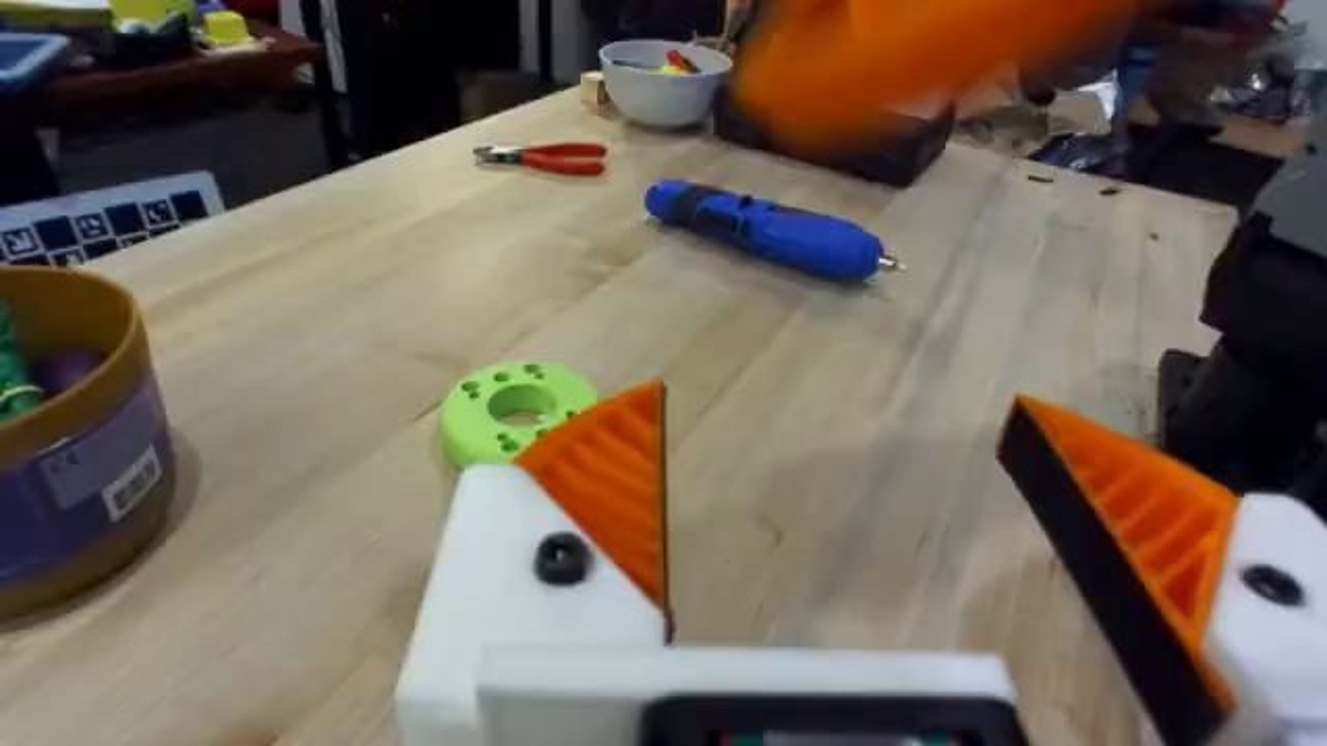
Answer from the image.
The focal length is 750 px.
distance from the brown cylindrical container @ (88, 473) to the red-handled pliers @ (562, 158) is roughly 55.2 centimeters
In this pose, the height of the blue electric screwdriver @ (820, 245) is 4.2 centimeters.
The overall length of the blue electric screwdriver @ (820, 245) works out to 21.5 centimeters.
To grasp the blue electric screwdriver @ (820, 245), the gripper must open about 4.6 centimeters.
